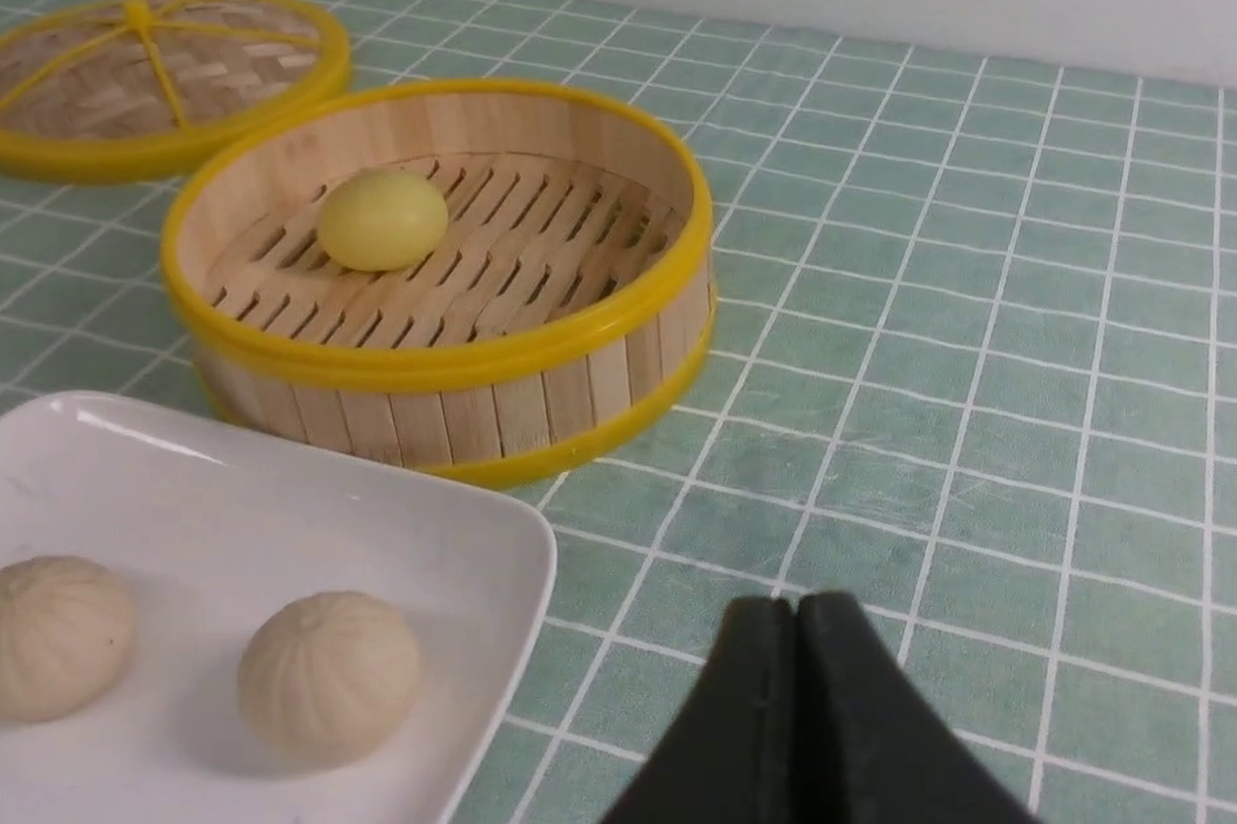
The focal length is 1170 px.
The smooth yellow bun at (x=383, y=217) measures 5.6 cm across.
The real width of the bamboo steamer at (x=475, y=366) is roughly 21.4 cm.
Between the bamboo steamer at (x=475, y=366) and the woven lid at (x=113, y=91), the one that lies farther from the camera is the woven lid.
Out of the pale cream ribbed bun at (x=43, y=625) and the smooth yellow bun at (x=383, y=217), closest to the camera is the pale cream ribbed bun.
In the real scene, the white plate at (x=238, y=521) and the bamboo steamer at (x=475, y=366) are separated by 10.8 cm, point to point.
